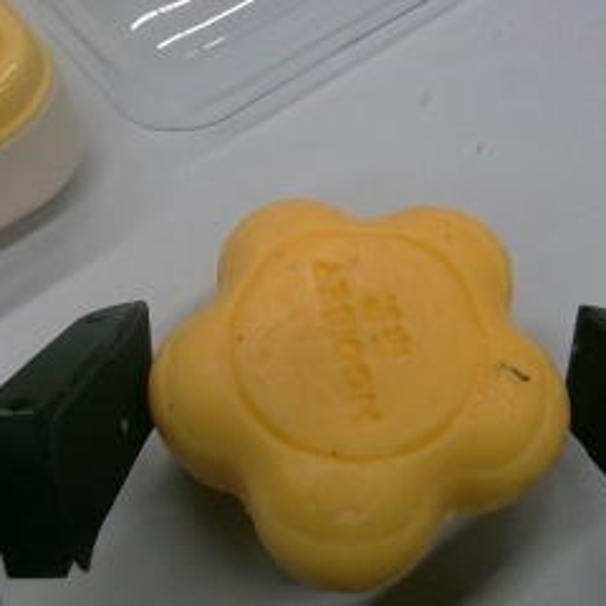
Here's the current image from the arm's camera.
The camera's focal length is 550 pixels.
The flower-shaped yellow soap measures 2.3 in across.
